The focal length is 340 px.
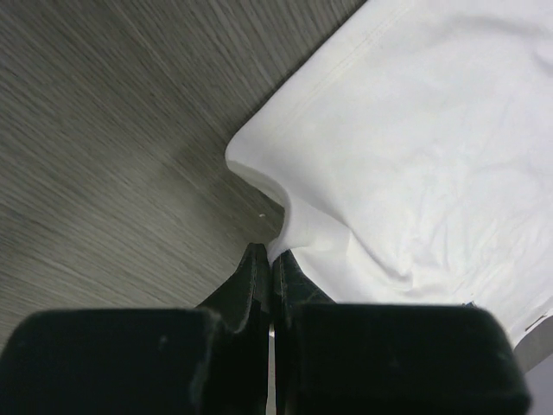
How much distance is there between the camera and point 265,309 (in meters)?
0.091

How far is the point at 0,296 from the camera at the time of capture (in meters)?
0.177

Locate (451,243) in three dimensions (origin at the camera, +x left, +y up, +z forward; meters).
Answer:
(-0.168, -0.033, 0.326)

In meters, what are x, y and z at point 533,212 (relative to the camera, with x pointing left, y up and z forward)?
(-0.274, -0.003, 0.359)

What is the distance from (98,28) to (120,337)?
144mm

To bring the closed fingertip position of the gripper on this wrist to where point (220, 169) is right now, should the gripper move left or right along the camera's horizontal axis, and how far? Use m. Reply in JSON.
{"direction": "left", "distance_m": 0.028}

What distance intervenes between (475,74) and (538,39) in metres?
0.052

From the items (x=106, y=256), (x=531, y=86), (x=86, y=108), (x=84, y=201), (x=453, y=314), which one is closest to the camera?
(x=453, y=314)

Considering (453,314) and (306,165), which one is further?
(306,165)

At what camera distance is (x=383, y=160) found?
23.2cm

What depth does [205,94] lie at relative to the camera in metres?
0.164

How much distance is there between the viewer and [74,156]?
0.156 m

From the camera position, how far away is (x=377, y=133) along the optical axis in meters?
0.218

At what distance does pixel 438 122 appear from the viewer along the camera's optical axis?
0.234m

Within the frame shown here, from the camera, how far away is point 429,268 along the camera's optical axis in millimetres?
331

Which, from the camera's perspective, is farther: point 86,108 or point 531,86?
point 531,86

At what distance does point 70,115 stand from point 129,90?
0.027 m

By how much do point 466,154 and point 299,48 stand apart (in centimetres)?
17.0

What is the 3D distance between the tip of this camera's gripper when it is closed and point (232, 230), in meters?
0.069

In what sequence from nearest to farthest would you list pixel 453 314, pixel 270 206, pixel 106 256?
pixel 453 314
pixel 106 256
pixel 270 206

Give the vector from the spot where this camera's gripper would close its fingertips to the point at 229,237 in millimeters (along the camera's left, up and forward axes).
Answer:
(27, 0, 67)

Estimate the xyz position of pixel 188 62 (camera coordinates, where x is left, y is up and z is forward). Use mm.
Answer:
(40, 67, 154)

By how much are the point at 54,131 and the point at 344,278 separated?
0.220 metres

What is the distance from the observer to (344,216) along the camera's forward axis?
0.247m

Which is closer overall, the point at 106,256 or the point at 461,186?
the point at 106,256

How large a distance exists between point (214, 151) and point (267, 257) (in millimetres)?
81

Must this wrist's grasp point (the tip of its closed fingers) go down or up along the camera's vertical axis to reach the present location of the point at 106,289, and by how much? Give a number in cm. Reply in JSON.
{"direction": "down", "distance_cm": 2.9}
